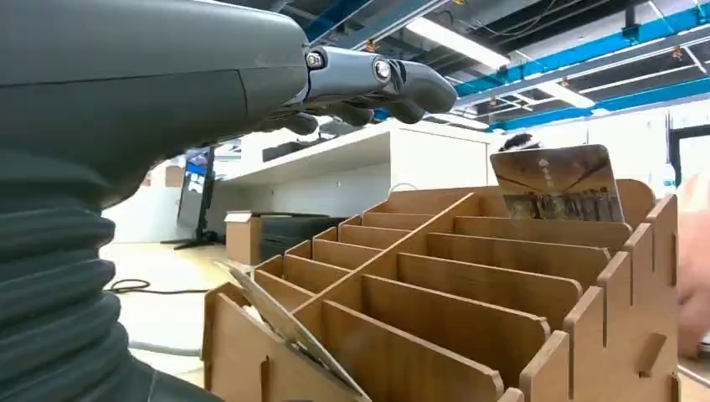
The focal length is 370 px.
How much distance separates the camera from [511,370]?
4.54 inches

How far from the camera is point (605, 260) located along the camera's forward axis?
13.3cm

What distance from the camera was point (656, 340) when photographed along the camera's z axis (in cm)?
14.6

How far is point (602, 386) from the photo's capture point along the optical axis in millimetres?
115

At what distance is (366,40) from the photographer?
2.991m

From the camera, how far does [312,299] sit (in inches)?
6.59

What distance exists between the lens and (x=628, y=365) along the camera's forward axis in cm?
12.8
